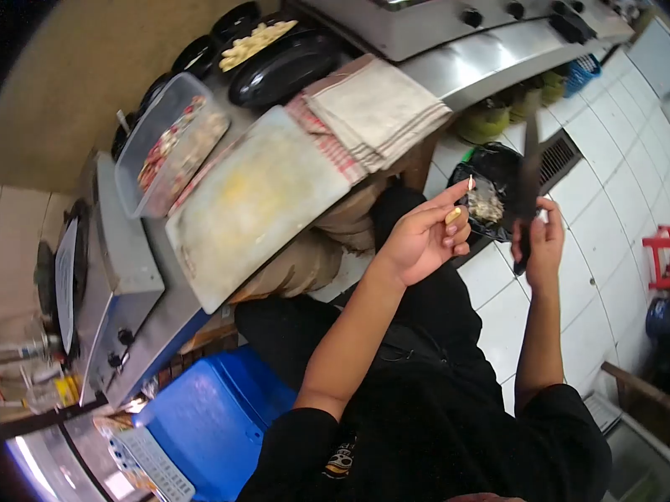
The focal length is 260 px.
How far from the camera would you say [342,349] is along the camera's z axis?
335 millimetres

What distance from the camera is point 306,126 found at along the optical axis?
38.9 cm

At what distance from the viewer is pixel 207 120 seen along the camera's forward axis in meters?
0.42

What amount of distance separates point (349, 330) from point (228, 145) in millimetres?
397

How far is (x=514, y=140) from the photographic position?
84.6cm

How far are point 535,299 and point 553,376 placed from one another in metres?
0.14

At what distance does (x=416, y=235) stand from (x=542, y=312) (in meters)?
0.23

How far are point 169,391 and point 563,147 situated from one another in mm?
1947

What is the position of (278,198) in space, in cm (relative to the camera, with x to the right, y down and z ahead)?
(-8.9, -8.3, 39.5)

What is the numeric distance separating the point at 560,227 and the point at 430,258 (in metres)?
0.20

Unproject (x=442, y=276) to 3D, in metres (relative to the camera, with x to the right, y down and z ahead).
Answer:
(0.224, 0.053, 0.501)

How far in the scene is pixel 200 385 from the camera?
0.59 m

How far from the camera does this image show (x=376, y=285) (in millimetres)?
320

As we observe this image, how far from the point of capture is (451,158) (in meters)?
1.20

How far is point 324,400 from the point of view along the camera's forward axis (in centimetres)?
33.3

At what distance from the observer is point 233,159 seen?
425mm

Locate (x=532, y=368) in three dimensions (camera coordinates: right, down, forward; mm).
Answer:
(310, 186, 284)

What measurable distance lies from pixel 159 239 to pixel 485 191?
1050 millimetres
